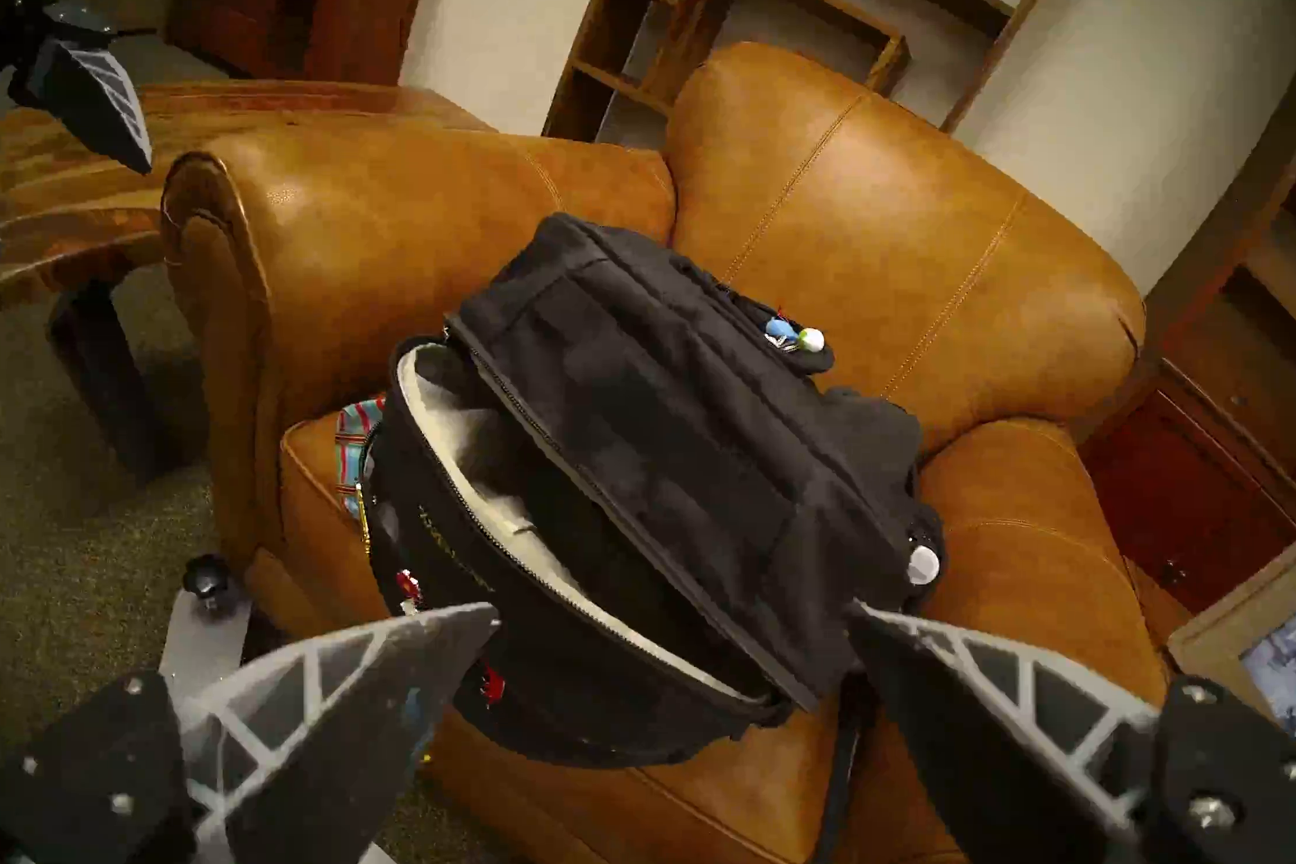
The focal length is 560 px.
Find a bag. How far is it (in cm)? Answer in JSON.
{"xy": [605, 461], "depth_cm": 22.1}
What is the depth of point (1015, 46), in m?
1.345
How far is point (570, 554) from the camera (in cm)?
23.9
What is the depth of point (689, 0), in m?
1.450
